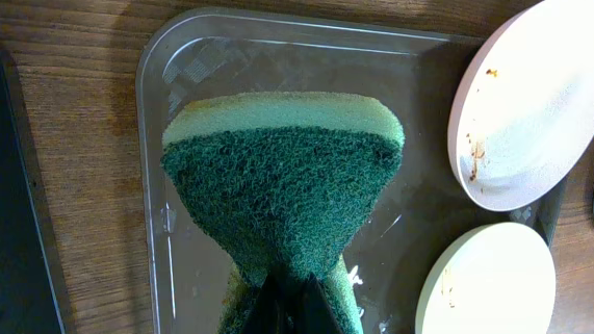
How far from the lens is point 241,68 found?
22.3cm

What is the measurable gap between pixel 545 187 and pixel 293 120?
1.203ft

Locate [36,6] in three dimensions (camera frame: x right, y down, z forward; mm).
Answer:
(-138, -85, 177)

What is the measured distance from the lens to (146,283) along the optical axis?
233 mm

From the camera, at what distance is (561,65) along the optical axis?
12.32 inches

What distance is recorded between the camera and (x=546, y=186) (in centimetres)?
33.8

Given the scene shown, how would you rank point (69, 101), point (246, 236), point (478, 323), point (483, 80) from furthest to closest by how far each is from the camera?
point (478, 323) → point (483, 80) → point (69, 101) → point (246, 236)

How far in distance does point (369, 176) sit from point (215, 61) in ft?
0.558

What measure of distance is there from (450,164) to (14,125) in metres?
0.316

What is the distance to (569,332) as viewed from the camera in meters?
0.479

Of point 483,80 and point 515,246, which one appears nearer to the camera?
point 483,80

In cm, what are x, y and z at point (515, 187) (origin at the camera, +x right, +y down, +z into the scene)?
(22.0, 2.1, 33.9)

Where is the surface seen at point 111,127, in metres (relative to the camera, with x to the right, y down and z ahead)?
(-0.112, -0.024, 0.203)

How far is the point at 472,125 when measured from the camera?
0.298 metres

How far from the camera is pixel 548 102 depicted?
32.7 cm

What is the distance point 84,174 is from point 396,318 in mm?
303

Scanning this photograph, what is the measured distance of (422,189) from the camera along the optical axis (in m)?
0.307

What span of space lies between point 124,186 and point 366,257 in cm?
20.5

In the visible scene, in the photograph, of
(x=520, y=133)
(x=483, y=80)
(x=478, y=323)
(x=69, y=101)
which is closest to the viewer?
(x=69, y=101)

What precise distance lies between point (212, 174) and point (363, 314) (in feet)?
0.954

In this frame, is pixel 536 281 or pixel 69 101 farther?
pixel 536 281

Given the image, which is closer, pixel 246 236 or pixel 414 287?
pixel 246 236

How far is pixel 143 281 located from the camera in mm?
232
